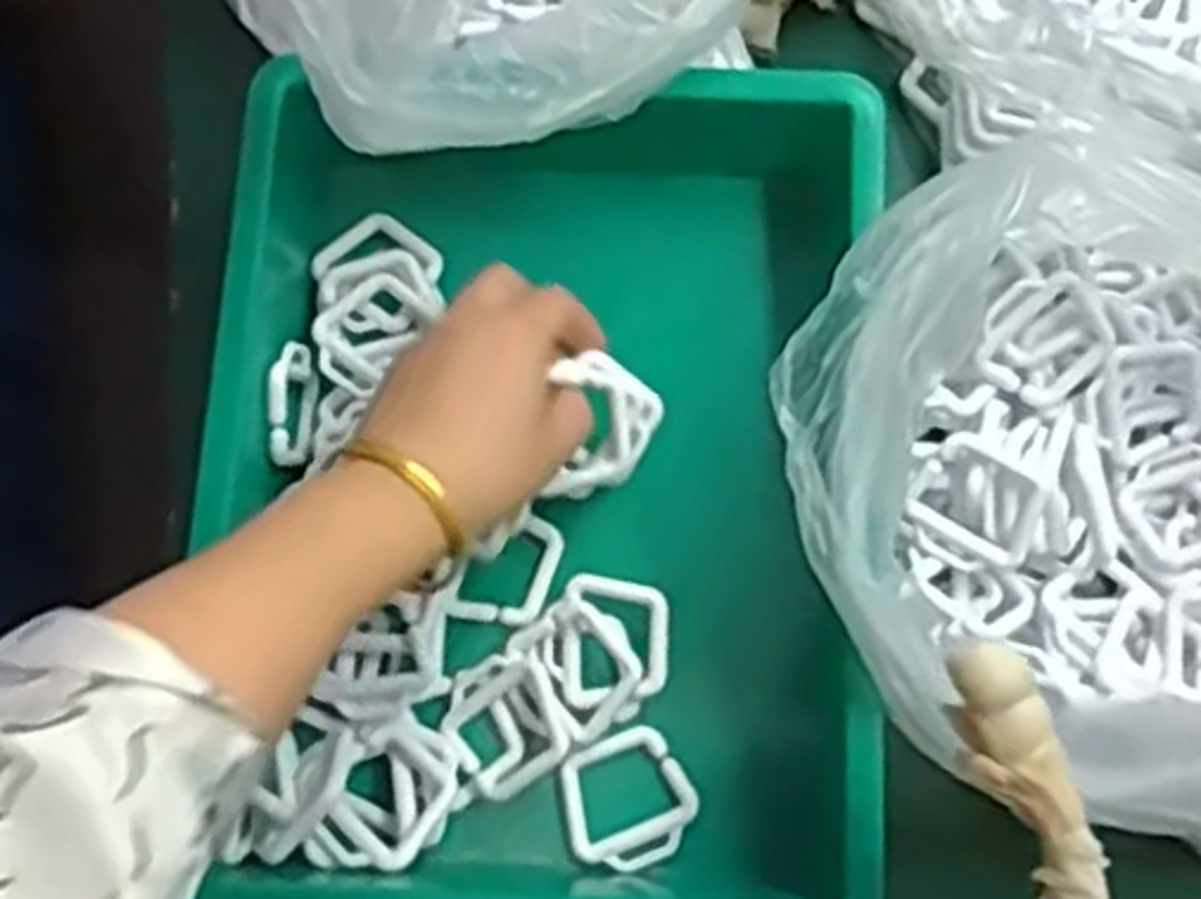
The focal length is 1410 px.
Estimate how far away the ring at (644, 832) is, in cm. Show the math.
Opposite edges: (628, 727), (628, 874)
Physical size: about 6.0 cm
Size in the image = 874 - 727 = 147 px
Distance from the camera = focal length * physical size / size in the image = 1410 * 6.0 / 147 = 57.6 cm
